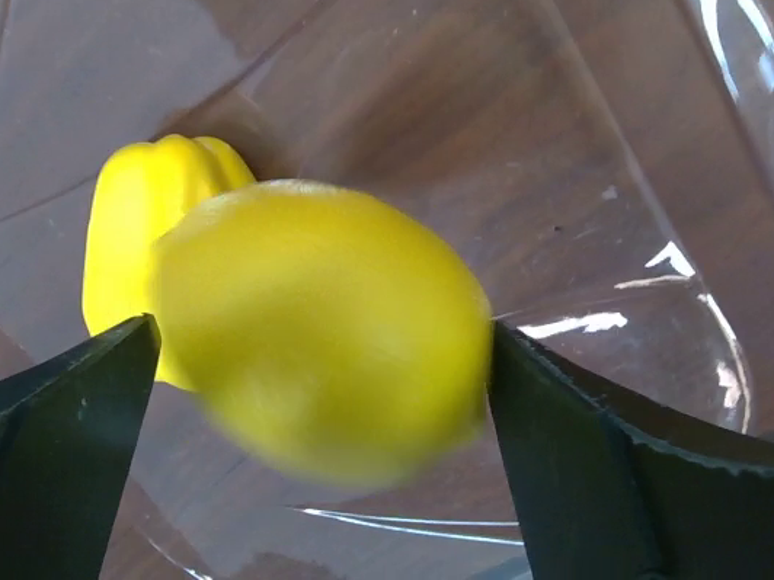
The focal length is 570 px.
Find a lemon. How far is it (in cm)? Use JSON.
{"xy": [326, 326], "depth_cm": 11.9}
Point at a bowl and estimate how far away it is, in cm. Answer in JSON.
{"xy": [733, 13], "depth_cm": 19.3}
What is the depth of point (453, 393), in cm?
12.3
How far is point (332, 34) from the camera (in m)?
0.21
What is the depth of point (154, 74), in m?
0.23
